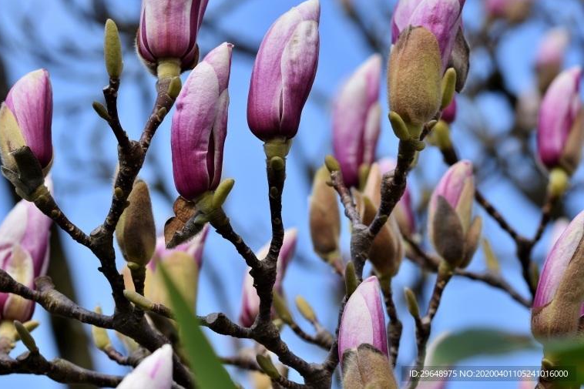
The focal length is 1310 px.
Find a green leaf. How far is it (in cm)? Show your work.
Position in the image: (476, 345)
Endpoints: (428, 355), (531, 338)
Span in the image = sqrt((531 - 428)^2 + (355 - 338)^2) = 104 px
True span: about 2.9 cm
Depth = focal length * true span / span in the image = 1310 * 2.9 / 104 = 36.5 cm
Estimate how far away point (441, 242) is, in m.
0.603
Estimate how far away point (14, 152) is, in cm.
49.4
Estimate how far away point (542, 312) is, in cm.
49.5
